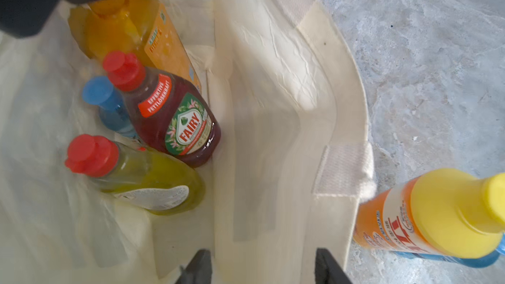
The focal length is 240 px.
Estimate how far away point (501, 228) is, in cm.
12.6
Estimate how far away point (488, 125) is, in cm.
37.9
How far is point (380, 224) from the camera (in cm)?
22.3
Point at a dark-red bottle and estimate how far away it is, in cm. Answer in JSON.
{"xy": [173, 121], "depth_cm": 27.1}
